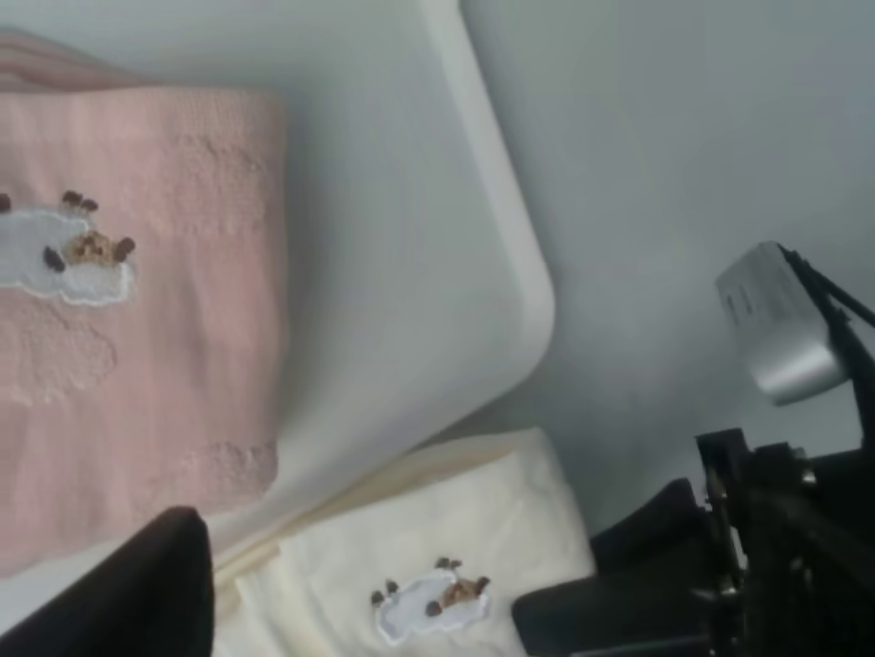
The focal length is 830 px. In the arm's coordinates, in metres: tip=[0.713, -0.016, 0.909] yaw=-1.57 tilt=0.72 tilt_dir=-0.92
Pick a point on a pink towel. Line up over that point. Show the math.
Pink towel: pixel (137, 286)
Where the gripper would land: (191, 449)
Gap right in the image ≈ -0.015 m
Gap up in the image ≈ 0.043 m
Image right, in the arm's axes = (cos(yaw), sin(yaw)) = (cos(-1.57), sin(-1.57)) = (0.001, -1.000)
Image up, in the arm's axes = (-sin(yaw), cos(yaw)) = (1.000, 0.001)
Move = gap right · image right + gap up · image up = -0.015 · (0.001, -1.000) + 0.043 · (1.000, 0.001) = (0.043, 0.015) m
Target = tip + move = (0.713, -0.016) + (0.043, 0.015) = (0.756, -0.001) m
Distance to move = √(0.043² + 0.015²) = 0.046 m
Lined up to begin with (within 0.02 m)? 0.046 ≥ 0.02, so no
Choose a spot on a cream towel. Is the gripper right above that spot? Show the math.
Cream towel: pixel (453, 561)
Where the gripper would land: (191, 449)
Gap right in the image ≈ 0.103 m
Gap up in the image ≈ -0.052 m
Image right, in the arm's axes = (cos(yaw), sin(yaw)) = (cos(-1.57), sin(-1.57)) = (0.001, -1.000)
Image up, in the arm's axes = (-sin(yaw), cos(yaw)) = (1.000, 0.001)
Move = gap right · image right + gap up · image up = 0.103 · (0.001, -1.000) + (-0.052) · (1.000, 0.001) = (-0.052, -0.103) m
Target = tip + move = (0.713, -0.016) + (-0.052, -0.103) = (0.661, -0.119) m
Distance to move = √((-0.052)² + (-0.103)²) = 0.115 m
Lined up (within 0.02 m)? 0.115 ≥ 0.02, so no
